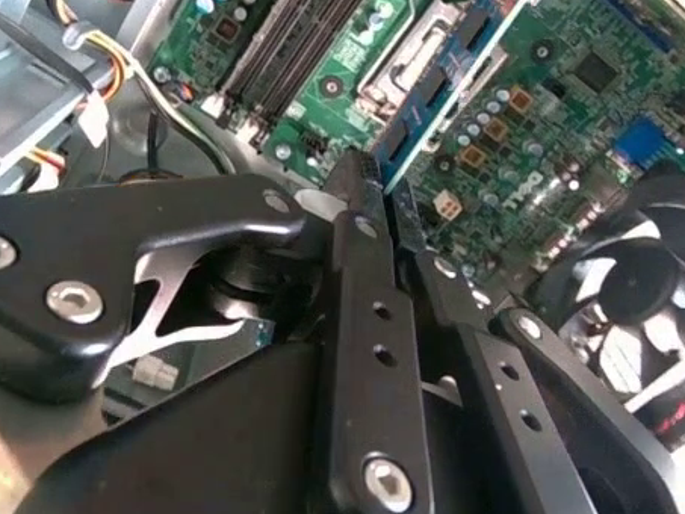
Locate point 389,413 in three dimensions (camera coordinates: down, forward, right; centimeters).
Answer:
(2.0, 7.7, 0.6)

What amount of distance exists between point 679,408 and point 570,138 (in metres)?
0.15

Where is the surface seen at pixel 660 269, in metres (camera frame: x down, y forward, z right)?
(0.005, 0.245, 0.128)

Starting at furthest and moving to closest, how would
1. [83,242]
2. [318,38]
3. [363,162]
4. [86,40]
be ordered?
[318,38], [86,40], [363,162], [83,242]

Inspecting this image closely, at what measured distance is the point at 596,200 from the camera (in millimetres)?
336

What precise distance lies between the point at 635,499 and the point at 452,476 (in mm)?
35

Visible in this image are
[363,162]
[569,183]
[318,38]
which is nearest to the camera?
[363,162]

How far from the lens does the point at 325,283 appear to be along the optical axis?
108 millimetres

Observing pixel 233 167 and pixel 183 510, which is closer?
pixel 183 510

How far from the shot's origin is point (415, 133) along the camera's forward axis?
15.9 centimetres

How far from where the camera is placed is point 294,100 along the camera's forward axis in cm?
30.2

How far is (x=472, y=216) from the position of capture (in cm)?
34.2

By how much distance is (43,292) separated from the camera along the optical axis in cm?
7.2

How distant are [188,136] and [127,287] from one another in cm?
24.5

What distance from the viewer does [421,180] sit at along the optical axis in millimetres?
329

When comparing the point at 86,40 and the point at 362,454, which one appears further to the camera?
the point at 86,40

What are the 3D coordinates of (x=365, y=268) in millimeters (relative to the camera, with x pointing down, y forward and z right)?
(2, 108, 4)

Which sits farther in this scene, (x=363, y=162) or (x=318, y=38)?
(x=318, y=38)

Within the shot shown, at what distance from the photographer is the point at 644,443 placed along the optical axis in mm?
102

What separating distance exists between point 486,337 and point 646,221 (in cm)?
20.3

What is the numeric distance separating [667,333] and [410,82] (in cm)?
15.9

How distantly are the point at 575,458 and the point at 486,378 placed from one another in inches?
1.13

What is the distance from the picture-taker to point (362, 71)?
29.7 centimetres
